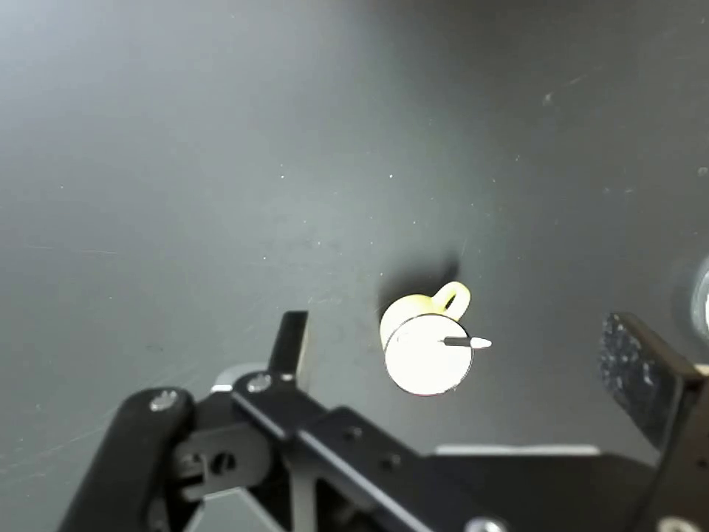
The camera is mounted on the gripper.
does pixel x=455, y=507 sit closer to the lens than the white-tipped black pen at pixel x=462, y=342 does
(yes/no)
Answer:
Yes.
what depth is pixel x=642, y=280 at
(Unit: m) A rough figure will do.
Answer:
Looks like 0.66 metres.
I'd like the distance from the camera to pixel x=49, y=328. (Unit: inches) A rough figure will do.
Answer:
Somewhere near 25 inches.
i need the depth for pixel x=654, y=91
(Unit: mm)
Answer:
Roughly 602 millimetres.
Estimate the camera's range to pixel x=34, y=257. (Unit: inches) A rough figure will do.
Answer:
I'd say 24 inches.
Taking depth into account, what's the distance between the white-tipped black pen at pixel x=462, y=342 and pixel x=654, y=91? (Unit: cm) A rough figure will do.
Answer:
I get 35 centimetres.
